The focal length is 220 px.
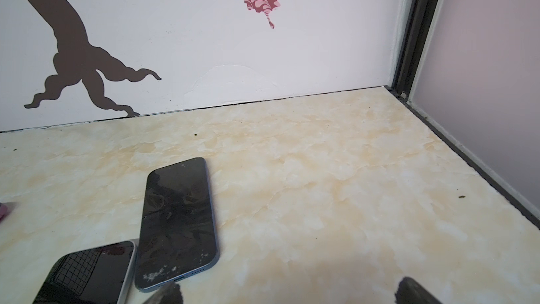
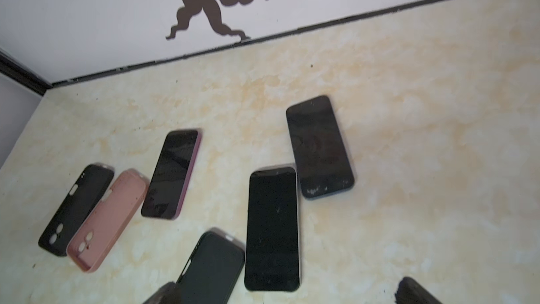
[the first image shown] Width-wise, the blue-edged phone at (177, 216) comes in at 3 inches.
